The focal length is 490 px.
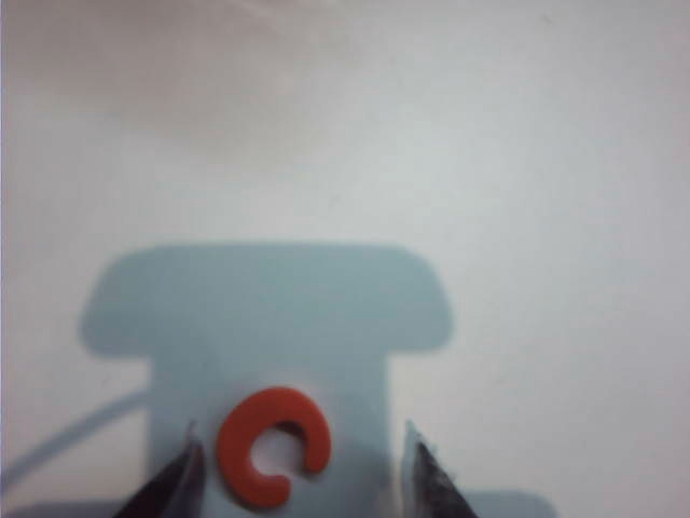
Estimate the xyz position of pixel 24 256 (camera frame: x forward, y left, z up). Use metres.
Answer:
(0.112, 0.074, 0.000)

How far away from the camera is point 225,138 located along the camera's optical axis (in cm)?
12.2

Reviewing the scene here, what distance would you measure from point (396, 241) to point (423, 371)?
32mm

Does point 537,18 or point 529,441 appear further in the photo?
point 537,18

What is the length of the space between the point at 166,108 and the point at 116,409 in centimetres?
7.2

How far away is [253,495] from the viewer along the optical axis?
10.2 centimetres

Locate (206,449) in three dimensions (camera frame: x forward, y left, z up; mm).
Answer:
(107, 31, -41)

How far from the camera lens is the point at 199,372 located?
0.110 m

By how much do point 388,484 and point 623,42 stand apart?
13.2 cm

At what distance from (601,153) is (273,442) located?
0.357ft

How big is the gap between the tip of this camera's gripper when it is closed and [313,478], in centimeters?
1.6

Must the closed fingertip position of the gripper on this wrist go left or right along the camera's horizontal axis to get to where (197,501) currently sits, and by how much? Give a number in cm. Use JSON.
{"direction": "left", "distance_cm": 2.0}

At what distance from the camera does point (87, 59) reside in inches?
4.87

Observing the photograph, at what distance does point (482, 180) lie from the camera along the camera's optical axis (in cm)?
12.5

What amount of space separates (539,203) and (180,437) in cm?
10.1

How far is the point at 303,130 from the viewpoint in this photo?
124 mm

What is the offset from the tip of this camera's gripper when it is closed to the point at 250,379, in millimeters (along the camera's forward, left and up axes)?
(15, 14, 10)

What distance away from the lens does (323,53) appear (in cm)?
12.9

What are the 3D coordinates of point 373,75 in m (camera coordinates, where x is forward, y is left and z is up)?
(0.129, -0.006, 0.048)

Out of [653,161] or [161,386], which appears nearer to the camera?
[161,386]

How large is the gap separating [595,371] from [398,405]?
0.157 ft

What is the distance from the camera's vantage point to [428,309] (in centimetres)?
11.7

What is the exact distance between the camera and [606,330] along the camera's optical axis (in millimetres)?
119
